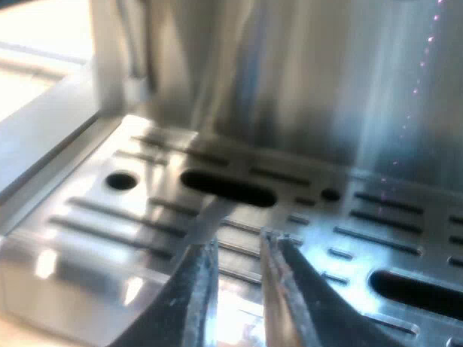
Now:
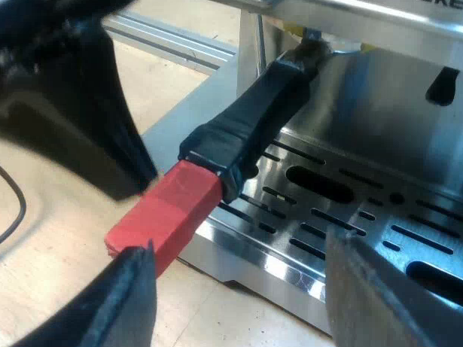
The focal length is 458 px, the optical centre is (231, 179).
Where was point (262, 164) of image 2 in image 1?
[144, 171]
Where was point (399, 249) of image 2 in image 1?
[351, 257]
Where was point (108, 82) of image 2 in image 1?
out of view
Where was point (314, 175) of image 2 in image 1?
[218, 178]
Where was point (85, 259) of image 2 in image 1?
out of view
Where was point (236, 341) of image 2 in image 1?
out of view
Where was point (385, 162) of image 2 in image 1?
[306, 154]
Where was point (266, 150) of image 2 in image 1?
[148, 154]
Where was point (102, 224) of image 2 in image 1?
out of view
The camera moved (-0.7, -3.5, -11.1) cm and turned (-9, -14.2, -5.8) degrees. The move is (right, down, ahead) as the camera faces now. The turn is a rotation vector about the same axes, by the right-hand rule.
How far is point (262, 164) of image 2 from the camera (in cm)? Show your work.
In image 1: (144, 171)
Lens distortion: small
Corrected for the turn = (144, 171) rotated by (9, 14.2, 5.8) degrees = (263, 96)
Parallax in y = 96 - 164 = -68 px
Pixels from centre = 96 - 179 = -83 px
Depth = (focal length * move down - pixels from centre * move ahead) / parallax = (458 * (-3.5) - (-83) * (-11.1)) / (-68) = (-1603 - 921.3) / (-68) = -2524.3 / (-68) = 37.1 cm
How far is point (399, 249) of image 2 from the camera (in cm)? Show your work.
In image 1: (351, 257)
Lens distortion: small
Corrected for the turn = (351, 257) rotated by (9, 14.2, 5.8) degrees = (474, 207)
Parallax in x = 474 - 399 = 75 px
Pixels from centre = 474 - 231 = 243 px
Depth = (focal length * move right - pixels from centre * move ahead) / parallax = (458 * (-0.7) - 243 * (-11.1)) / 75 = (-320.6 - (-2697.3)) / 75 = 2376.7 / 75 = 31.7 cm
